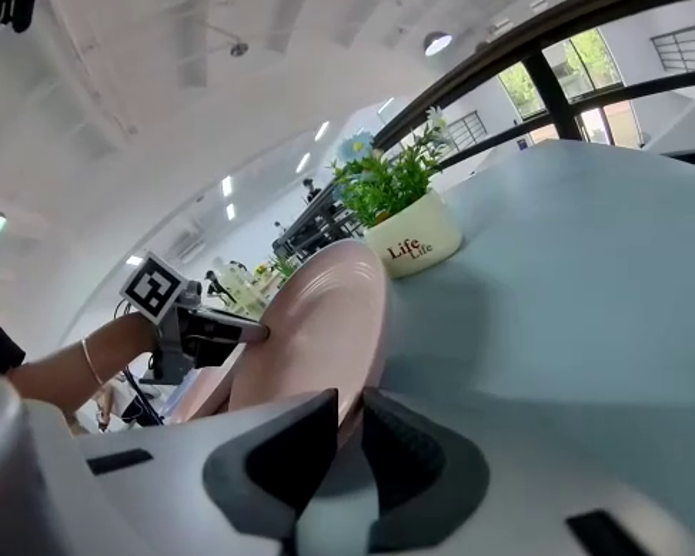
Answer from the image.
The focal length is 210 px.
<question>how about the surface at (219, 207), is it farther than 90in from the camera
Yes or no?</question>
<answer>yes</answer>
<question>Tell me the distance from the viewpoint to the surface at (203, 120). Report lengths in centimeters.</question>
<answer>Looks like 222.8cm.</answer>
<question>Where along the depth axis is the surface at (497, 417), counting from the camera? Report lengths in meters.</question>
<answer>Somewhere near 0.088m.</answer>
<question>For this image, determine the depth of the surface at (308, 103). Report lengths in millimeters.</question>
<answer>Roughly 2983mm.</answer>
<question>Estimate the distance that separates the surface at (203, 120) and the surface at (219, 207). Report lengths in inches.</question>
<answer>Roughly 109.9in in a straight line.</answer>
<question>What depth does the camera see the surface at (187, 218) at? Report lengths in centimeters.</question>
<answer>Its depth is about 436.8cm.</answer>
